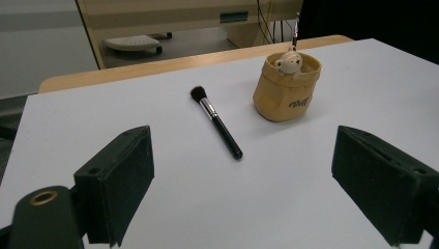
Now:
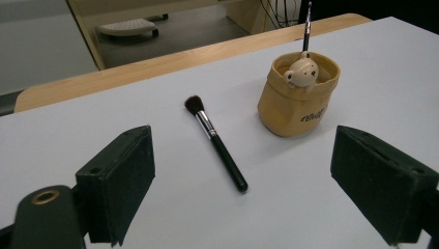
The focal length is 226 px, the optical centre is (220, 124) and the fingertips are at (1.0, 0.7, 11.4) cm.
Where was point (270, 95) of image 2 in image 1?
[263, 85]
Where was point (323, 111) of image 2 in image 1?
[308, 100]
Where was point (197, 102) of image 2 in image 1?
[201, 91]
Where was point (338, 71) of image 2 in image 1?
[319, 65]
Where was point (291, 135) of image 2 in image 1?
[281, 120]
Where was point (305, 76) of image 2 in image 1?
[292, 64]
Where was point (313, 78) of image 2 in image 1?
[298, 66]
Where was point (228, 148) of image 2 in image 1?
[227, 128]
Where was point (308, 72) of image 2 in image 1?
[293, 60]
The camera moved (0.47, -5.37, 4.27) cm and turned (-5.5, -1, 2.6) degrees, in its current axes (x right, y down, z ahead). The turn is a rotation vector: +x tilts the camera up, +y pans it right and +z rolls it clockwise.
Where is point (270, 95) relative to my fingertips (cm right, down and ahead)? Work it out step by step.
In image 1: (263, 85)
Lens distortion: small
Without the rotation = (263, 85) rotated by (5.5, 1, -2.6) degrees = (266, 60)
Shift in y = 60 - 95 = -35 px
Pixels from centre = 60 - 124 = -64 px
Depth = (focal length * move down - pixels from centre * move ahead) / shift = (226 * (-5.37) - (-64) * 4.27) / (-35) = (-1213.62 - (-273.28)) / (-35) = -940.34 / (-35) = 26.9 cm
Right of the camera = (x - centre x) * depth / focal length = (270 - 220) * 26.9 / 226 = 6.0 cm
Down from the camera = (y - centre y) * depth / focal length = (95 - 124) * 26.9 / 226 = -3.5 cm
From the fingertips = (right, down, depth) - fingertips = (6.0, -3.5, 26.9) - (1.0, 0.7, 11.4) = (5.0, -4.2, 15.5) cm
Between the fingers? no
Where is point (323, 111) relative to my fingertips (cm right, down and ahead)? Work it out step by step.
In image 1: (308, 100)
Lens distortion: small
Without the rotation = (308, 100) rotated by (5.5, 1, -2.6) degrees = (312, 73)
Shift in y = 73 - 111 = -38 px
Pixels from centre = 73 - 124 = -51 px
Depth = (focal length * move down - pixels from centre * move ahead) / shift = (226 * (-5.37) - (-51) * 4.27) / (-38) = (-1213.62 - (-217.77)) / (-38) = -995.85 / (-38) = 26.2 cm
Right of the camera = (x - centre x) * depth / focal length = (323 - 220) * 26.2 / 226 = 11.9 cm
Down from the camera = (y - centre y) * depth / focal length = (111 - 124) * 26.2 / 226 = -1.5 cm
From the fingertips = (right, down, depth) - fingertips = (11.9, -1.5, 26.2) - (1.0, 0.7, 11.4) = (10.9, -2.2, 14.8) cm
Between the fingers? no
